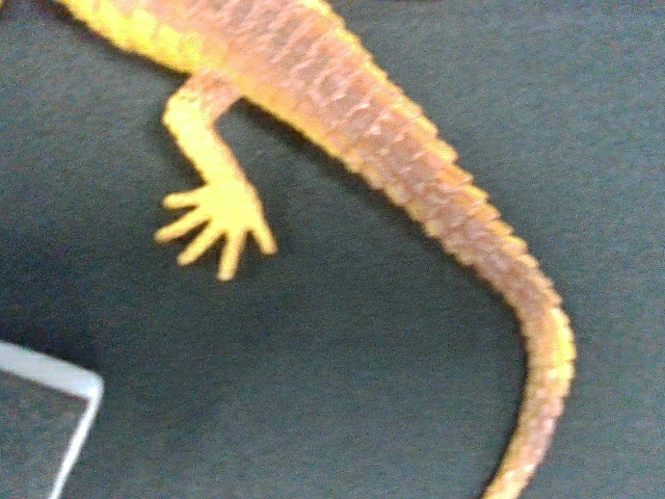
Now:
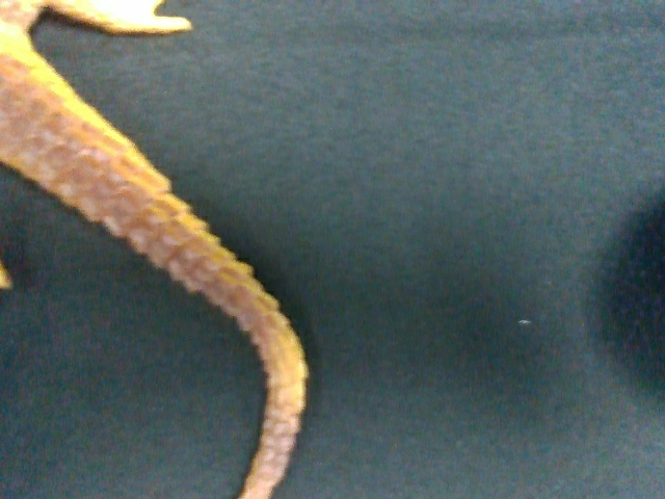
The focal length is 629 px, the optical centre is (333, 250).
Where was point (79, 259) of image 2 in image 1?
[339, 226]
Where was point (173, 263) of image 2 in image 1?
[456, 234]
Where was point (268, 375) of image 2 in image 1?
[533, 353]
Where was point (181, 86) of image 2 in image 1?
[452, 53]
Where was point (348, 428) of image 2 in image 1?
[609, 412]
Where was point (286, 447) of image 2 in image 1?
[548, 429]
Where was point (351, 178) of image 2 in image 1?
[624, 154]
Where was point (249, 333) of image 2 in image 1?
[516, 308]
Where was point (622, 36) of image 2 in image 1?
out of view
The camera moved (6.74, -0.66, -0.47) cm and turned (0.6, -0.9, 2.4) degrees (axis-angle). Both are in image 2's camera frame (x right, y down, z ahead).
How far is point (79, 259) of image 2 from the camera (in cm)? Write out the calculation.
Match in image 1: (339, 226)
Lens distortion: small
Corrected for the turn = (339, 226) rotated by (-0.6, 0.9, -2.4) degrees = (348, 232)
Disparity in x = 348 - 79 = 269 px
Pixels from centre = 348 - 333 = 15 px
Depth = (focal length · move right - pixels from centre · move ahead) / disparity = (629 · 6.74 - 15 · (-0.47)) / 269 = (4239.46 - (-7.05)) / 269 = 4246.51 / 269 = 15.8 cm
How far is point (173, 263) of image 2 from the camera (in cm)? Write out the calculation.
Match in image 1: (456, 234)
Lens distortion: small
Corrected for the turn = (456, 234) rotated by (-0.6, 0.9, -2.4) degrees = (466, 235)
Disparity in x = 466 - 173 = 293 px
Pixels from centre = 466 - 333 = 133 px
Depth = (focal length · move right - pixels from centre · move ahead) / disparity = (629 · 6.74 - 133 · (-0.47)) / 293 = (4239.46 - (-62.51)) / 293 = 4301.97 / 293 = 14.7 cm
